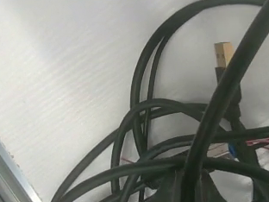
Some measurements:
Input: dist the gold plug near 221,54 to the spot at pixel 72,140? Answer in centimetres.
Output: Best guess: 11.1 centimetres.
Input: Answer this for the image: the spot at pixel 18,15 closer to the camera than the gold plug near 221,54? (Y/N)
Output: N.
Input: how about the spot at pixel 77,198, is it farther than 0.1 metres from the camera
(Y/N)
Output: Y.
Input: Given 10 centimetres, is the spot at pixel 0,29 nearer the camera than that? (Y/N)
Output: N.
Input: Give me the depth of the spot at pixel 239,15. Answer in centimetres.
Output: Depth: 20.2 centimetres.
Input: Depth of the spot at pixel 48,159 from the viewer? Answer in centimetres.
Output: Roughly 23.1 centimetres.
